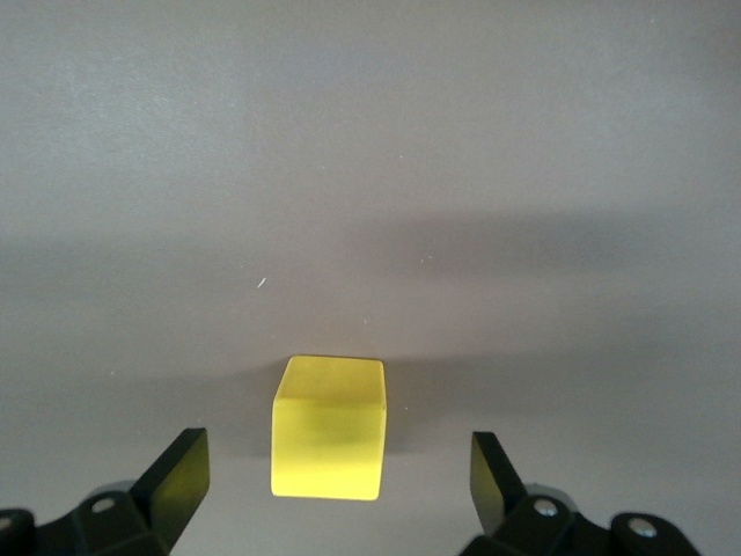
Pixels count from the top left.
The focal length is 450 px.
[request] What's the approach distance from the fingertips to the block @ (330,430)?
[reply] Still 1.3 inches.
